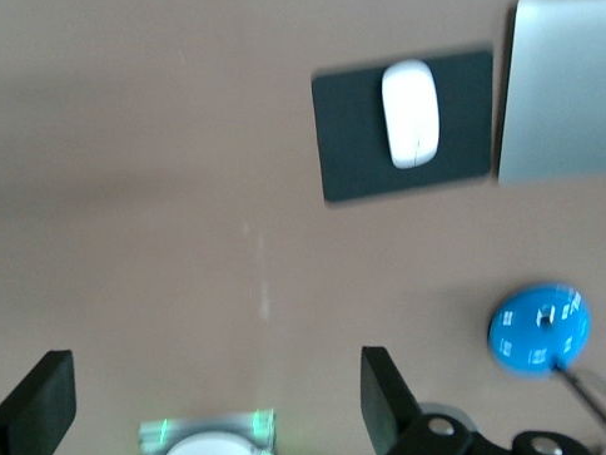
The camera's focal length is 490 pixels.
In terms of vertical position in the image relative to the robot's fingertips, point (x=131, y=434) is further down.
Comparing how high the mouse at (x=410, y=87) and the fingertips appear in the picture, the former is higher.
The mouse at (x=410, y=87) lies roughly 44 cm from the fingertips.
